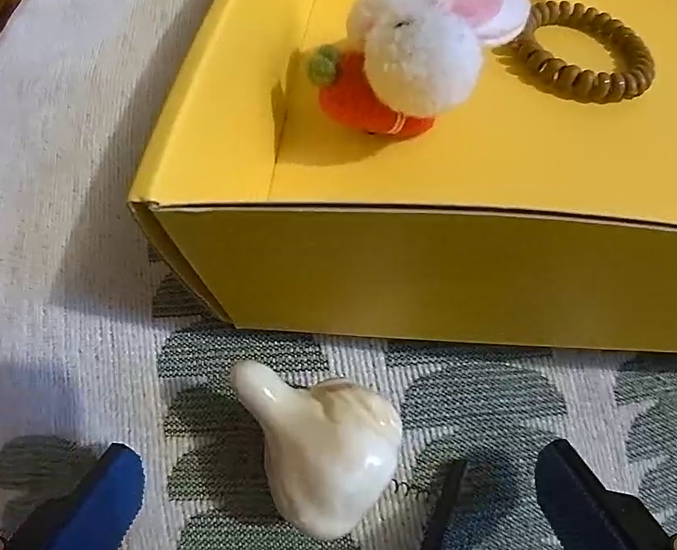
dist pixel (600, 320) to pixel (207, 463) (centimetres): 10
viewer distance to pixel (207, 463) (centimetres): 12
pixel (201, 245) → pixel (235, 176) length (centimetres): 3
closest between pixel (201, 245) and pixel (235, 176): pixel (201, 245)
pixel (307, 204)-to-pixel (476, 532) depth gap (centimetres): 4
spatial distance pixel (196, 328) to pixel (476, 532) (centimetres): 9
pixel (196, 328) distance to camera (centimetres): 13
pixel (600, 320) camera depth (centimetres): 10
